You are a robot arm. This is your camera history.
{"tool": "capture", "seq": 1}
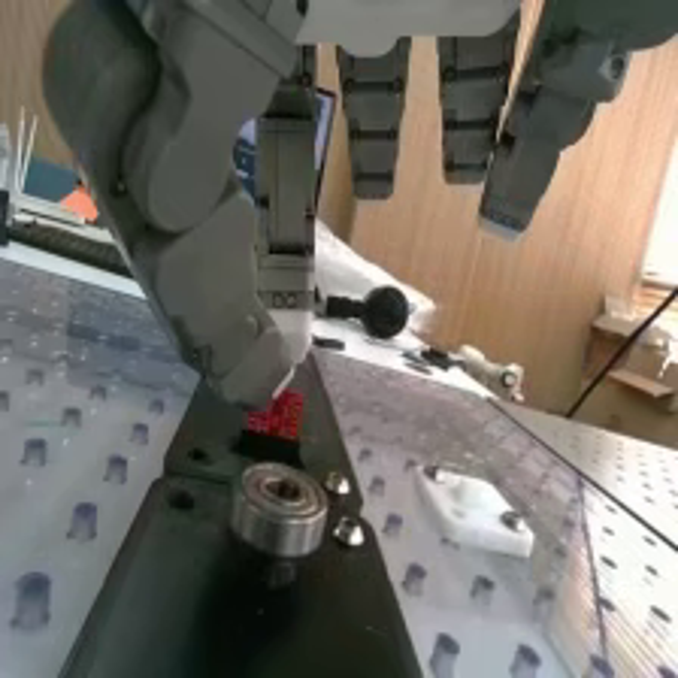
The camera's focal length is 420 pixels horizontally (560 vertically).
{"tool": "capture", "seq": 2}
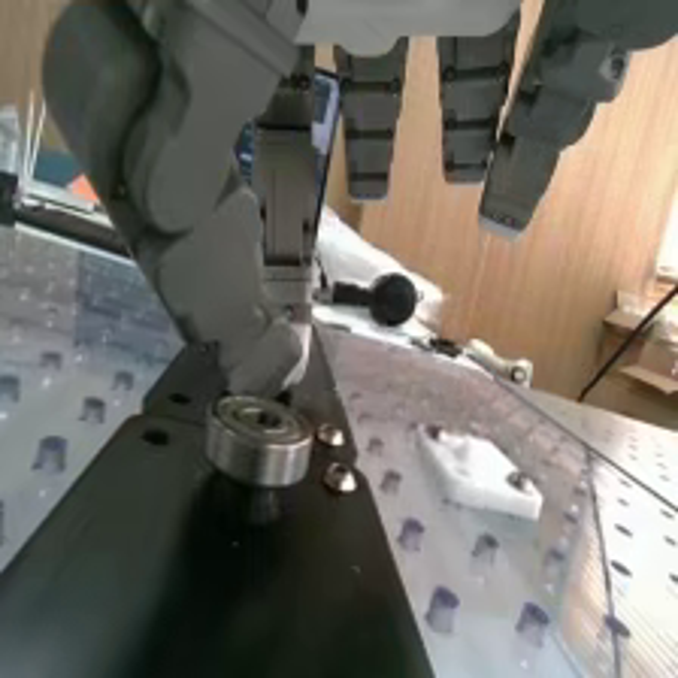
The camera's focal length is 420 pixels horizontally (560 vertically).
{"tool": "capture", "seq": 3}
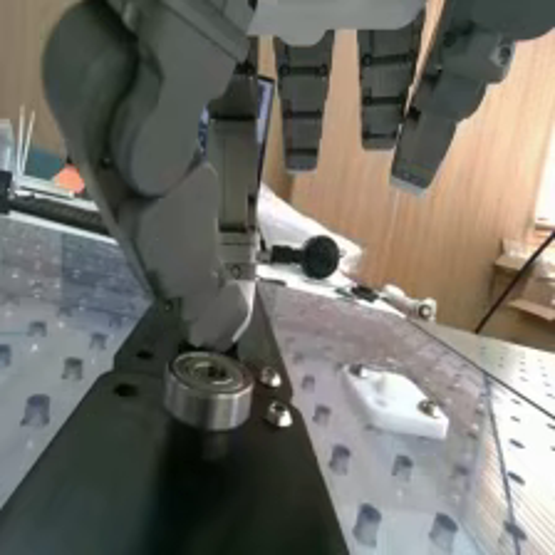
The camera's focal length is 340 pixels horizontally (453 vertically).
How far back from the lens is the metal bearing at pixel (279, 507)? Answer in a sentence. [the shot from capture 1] I'd estimate 0.097 m.
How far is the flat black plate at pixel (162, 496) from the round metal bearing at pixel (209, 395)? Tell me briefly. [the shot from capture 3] Around 0.019 m, point to point.
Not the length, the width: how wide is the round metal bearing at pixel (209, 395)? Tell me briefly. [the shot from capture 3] Roughly 0.022 m.
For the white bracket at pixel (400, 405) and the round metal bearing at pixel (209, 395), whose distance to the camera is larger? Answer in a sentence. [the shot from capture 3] It would be the white bracket.
